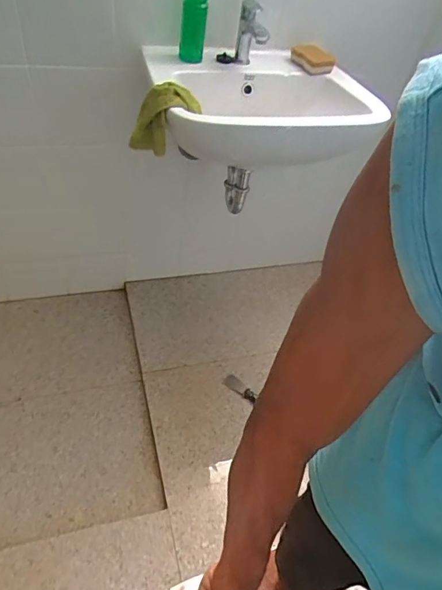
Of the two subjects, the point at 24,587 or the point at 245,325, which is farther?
the point at 245,325

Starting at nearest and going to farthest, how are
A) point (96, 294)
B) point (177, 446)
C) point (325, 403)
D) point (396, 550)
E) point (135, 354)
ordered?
point (325, 403) → point (396, 550) → point (177, 446) → point (135, 354) → point (96, 294)

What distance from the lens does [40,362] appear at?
52.13 inches

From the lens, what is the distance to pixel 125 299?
1.582 m

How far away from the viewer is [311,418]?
0.330 m

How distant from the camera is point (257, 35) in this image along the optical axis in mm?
929

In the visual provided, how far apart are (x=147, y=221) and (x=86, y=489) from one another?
78.9 centimetres

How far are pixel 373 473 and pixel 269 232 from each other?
1.234 metres

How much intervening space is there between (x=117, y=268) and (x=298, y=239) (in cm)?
69.1

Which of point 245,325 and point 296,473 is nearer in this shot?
point 296,473

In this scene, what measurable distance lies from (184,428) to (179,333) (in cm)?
33.7

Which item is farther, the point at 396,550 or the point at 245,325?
the point at 245,325

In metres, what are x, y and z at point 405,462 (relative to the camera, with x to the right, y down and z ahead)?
(0.159, 0.145, 0.376)

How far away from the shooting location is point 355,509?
17.44 inches

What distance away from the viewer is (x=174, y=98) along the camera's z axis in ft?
2.671

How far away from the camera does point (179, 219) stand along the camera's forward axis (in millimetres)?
1384

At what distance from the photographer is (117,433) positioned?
122.5 cm

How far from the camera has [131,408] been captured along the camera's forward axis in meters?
1.288

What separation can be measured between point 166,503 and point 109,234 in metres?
0.830

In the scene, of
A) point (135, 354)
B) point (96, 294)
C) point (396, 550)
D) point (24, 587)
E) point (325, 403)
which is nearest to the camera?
point (325, 403)

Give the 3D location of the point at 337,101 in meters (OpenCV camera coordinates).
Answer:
(0.287, -0.479, 1.068)

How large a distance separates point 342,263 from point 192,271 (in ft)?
4.596

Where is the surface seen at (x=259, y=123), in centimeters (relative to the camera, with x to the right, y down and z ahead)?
(7.1, -32.1, 80.3)
